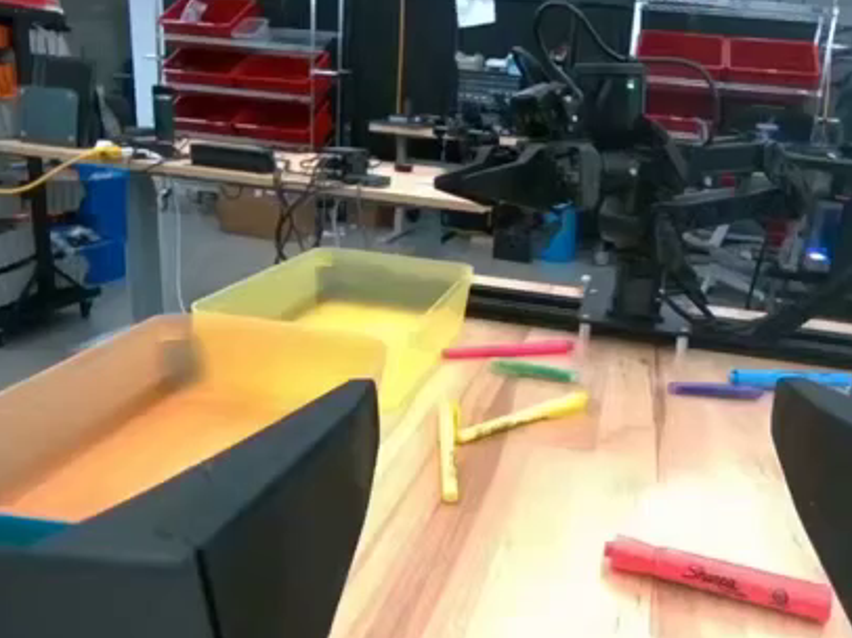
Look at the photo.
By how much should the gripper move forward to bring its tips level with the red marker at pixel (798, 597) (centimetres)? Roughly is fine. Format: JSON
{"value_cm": 19}
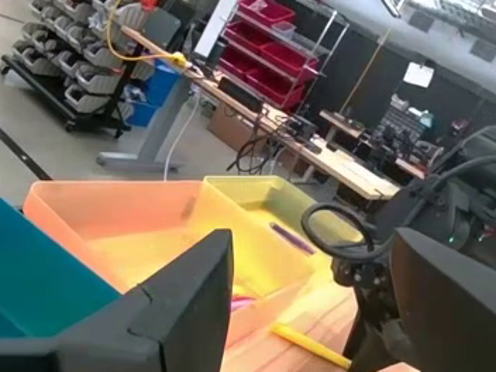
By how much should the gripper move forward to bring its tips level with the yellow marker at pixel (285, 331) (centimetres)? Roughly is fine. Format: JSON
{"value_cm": 30}
